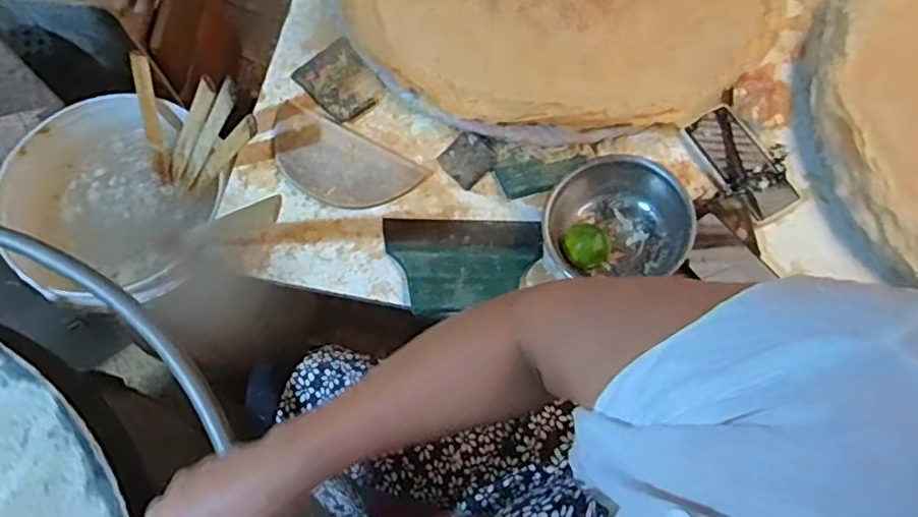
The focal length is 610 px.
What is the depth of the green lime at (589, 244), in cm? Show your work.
Endpoints: (562, 246), (610, 246)
Real size ~ 5.7 cm
Size in the image = 610 - 562 = 48 px
Depth = focal length * real size / size in the image = 610 * 5.7 / 48 = 72.4 cm
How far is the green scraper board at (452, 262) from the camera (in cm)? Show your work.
Endpoints: (385, 251), (541, 254)
Real size ~ 19.0 cm
Size in the image = sqrt((541 - 385)**2 + (254 - 251)**2) = 156 px
Depth = focal length * real size / size in the image = 610 * 19.0 / 156 = 74.3 cm
